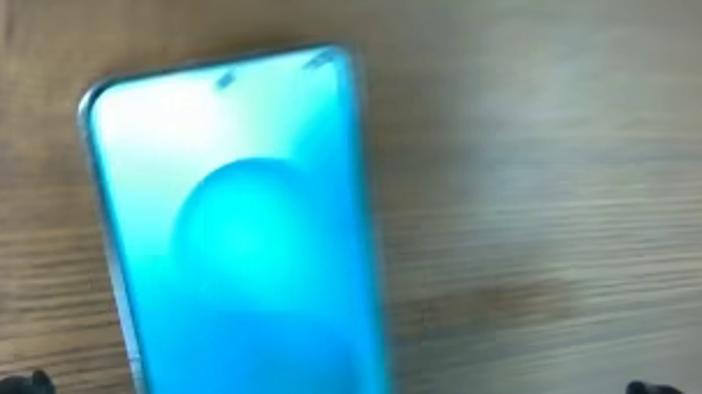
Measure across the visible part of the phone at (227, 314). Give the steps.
True size ~ 7.1 cm
Edge pixels: (123, 332), (379, 290)
Size in the image = sqrt((379 - 123)**2 + (332 - 290)**2) = 259 px
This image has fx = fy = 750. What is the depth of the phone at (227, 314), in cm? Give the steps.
Depth = focal length * true size / size in the image = 750 * 7.1 / 259 = 20.6 cm
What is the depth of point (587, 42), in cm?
25.1
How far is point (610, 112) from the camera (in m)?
0.261
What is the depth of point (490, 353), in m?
0.253
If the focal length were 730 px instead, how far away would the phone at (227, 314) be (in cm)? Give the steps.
Depth = focal length * true size / size in the image = 730 * 7.1 / 259 = 20.0 cm
